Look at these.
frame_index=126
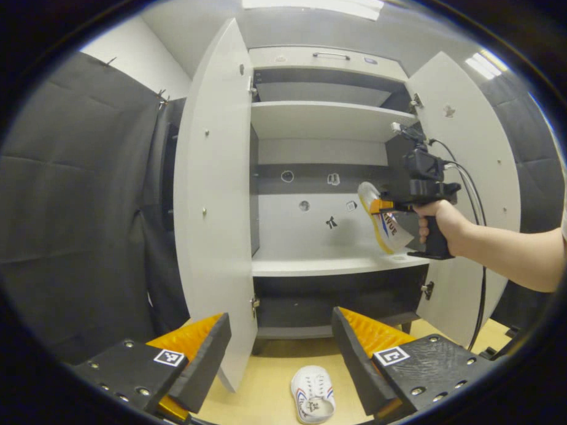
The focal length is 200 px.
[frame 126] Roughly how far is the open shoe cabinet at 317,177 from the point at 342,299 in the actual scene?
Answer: roughly 18.2in
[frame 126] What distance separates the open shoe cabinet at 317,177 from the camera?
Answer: roughly 24.7in
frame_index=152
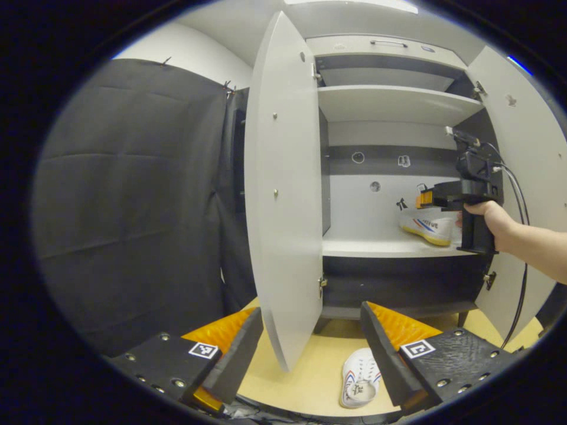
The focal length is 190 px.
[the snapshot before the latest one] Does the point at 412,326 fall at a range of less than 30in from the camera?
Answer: yes
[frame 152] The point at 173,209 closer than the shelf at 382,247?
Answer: no
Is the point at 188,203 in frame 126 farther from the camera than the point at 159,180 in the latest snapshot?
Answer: no
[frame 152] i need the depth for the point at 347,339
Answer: roughly 16.0in
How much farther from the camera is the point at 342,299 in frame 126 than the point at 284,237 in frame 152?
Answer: 13.1in
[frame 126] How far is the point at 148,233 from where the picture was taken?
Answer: roughly 34.9in
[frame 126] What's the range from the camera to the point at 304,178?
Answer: roughly 24.8in
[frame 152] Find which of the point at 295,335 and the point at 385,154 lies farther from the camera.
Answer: the point at 385,154
